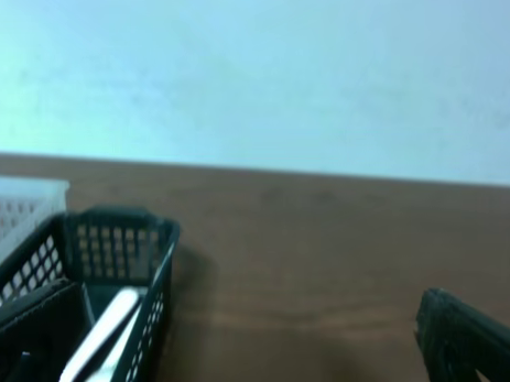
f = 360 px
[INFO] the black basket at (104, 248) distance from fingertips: 29.9 centimeters
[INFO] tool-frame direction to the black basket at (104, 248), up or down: down
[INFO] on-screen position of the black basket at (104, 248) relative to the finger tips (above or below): above
